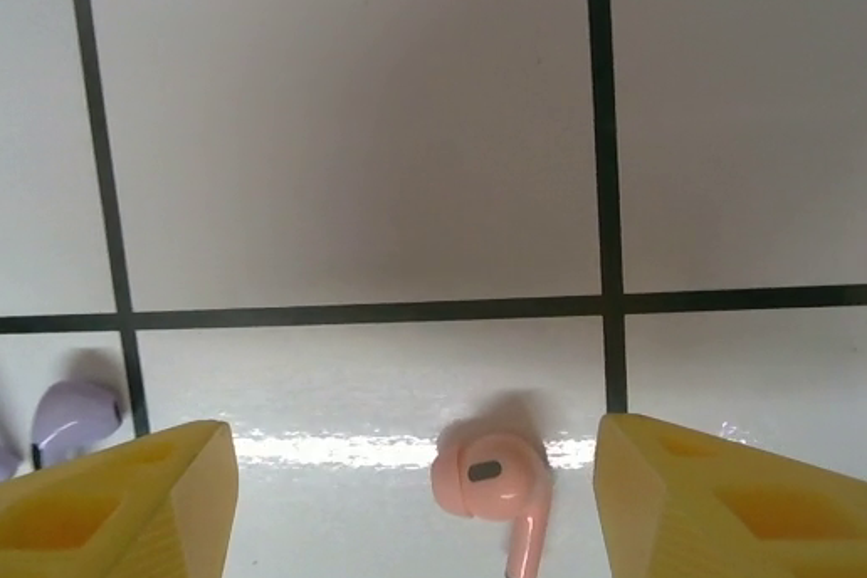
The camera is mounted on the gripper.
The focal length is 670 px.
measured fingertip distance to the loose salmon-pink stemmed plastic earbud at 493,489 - 4.2 cm
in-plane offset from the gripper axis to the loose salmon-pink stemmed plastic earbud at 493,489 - 1.6 cm right; 3.3 cm down
